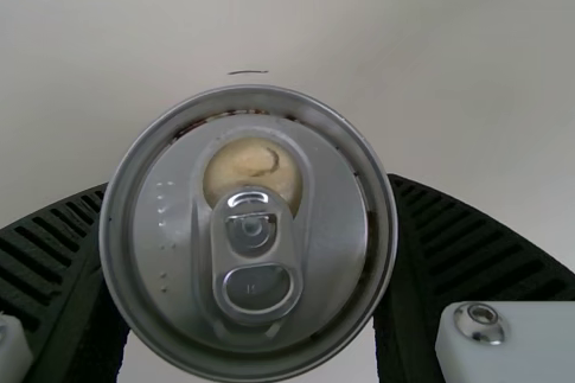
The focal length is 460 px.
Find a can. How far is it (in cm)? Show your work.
Pixel: (250, 280)
Edges: (142, 340), (354, 129)
Size in the image = √((354 − 142)² + (340 − 129)²) = 299 px
True size ≈ 6.0 cm
Distance = focal length × true size / size in the image = 460 × 6.0 / 299 = 9.2 cm
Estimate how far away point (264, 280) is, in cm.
9.0
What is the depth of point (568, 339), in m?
0.066
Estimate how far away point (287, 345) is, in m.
0.090
